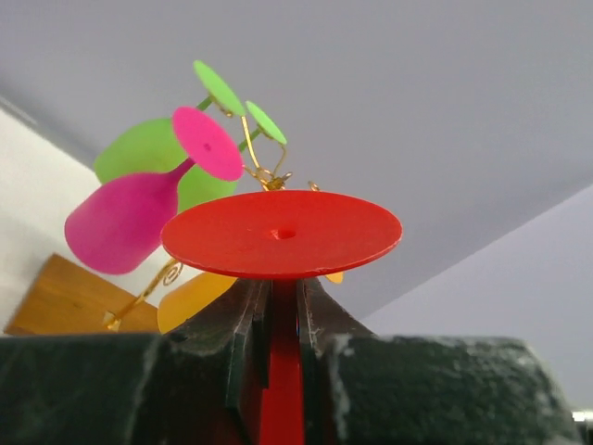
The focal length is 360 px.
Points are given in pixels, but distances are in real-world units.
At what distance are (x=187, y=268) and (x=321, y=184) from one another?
34.2 centimetres

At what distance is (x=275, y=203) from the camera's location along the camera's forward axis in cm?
13.4

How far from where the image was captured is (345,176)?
0.823 metres

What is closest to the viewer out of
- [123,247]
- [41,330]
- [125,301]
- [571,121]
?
[123,247]

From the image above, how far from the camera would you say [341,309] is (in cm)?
9.3

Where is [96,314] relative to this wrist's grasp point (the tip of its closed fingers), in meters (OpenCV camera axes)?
(-0.269, 0.103, 0.334)

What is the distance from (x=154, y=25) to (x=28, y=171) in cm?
30.4

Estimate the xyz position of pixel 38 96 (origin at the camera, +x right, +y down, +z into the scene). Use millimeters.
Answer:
(-455, -224, 622)

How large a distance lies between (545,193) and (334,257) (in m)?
1.078

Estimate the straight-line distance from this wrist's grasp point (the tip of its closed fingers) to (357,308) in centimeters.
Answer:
104.3

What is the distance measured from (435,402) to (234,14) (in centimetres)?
67.3

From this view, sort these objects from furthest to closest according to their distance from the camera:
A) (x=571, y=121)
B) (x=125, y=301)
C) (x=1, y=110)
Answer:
1. (x=571, y=121)
2. (x=1, y=110)
3. (x=125, y=301)

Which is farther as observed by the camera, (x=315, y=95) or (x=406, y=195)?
(x=406, y=195)

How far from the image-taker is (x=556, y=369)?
2.593ft

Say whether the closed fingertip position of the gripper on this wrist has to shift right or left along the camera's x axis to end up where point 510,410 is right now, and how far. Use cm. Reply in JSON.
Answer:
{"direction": "right", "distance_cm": 2.2}

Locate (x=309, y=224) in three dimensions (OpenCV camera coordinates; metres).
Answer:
(0.003, 0.000, 0.116)

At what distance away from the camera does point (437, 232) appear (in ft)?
3.230

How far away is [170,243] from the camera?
105 mm

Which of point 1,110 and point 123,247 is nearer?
point 123,247

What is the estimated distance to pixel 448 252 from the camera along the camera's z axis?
3.431ft

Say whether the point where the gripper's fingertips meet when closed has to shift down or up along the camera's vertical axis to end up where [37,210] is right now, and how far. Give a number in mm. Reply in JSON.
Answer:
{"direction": "up", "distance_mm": 39}

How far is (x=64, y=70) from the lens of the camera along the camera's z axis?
0.602 meters

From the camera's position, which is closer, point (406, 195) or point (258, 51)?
point (258, 51)

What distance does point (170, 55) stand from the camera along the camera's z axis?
61.1 cm

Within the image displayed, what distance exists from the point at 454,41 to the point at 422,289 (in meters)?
0.699

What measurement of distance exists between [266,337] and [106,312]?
0.505 m

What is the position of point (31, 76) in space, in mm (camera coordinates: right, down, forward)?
(-450, -251, 600)
